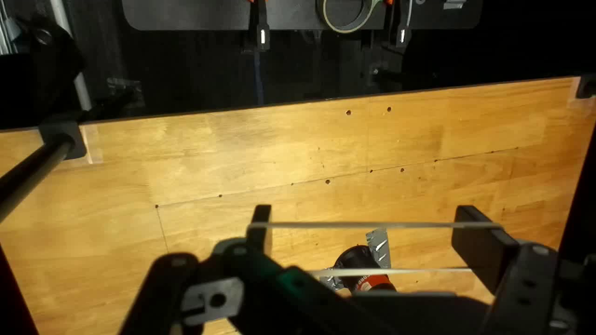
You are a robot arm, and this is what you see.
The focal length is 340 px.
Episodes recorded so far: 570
Depth-wise, which is further back, pixel (132,127) or pixel (380,154)?
Answer: Pixel (380,154).
Quick one: depth of pixel (151,117)? Spell it out.
Answer: Five hundred thirteen millimetres.
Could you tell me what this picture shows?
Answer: A black gripper with its fingers apart is over a light wooden surface, with a dark and red object partly hidden beneath it and black equipment around the edges.
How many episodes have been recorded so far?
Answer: 570 episodes
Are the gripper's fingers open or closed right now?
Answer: Open
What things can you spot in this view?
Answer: I can see a wooden surface, a black gripper, a dark object with a red part and a jagged metal strip, and some black equipment along the top.
Let me know the depth of pixel (213,119). Spell it out.
Answer: Five hundred thirty-seven millimetres.
